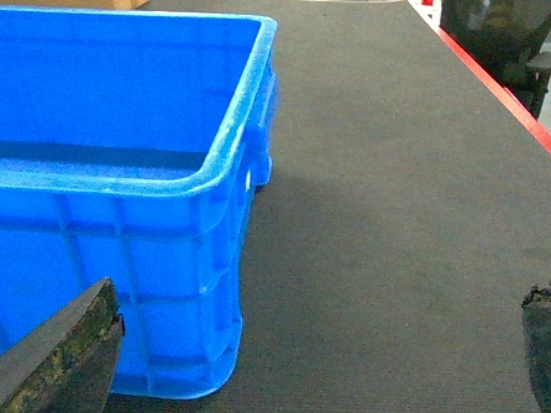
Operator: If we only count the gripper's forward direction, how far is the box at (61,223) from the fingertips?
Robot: About 12.3 cm
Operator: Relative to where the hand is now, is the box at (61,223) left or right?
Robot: Left
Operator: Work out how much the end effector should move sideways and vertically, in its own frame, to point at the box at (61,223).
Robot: Left by 11.8 cm / down by 7.0 cm
